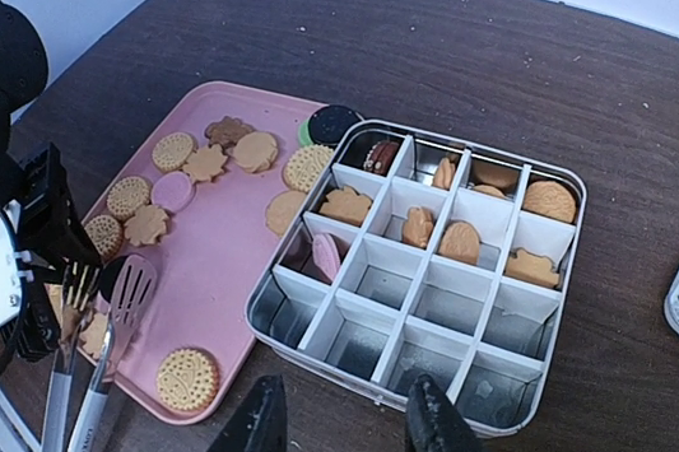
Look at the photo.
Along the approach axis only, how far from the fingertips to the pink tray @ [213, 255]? About 21.7 centimetres
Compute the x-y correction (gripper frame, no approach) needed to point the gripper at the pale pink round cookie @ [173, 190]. Left 15.4 centimetres and down 9.0 centimetres
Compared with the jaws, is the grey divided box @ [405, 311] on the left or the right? Right
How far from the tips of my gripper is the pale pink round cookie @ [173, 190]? About 32.8 centimetres
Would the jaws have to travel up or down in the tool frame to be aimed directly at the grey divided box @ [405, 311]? Down
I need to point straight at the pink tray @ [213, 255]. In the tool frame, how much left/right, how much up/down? Left 10.4 centimetres and down 11.8 centimetres
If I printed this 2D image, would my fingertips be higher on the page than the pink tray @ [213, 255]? No
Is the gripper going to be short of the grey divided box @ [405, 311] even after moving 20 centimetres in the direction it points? No
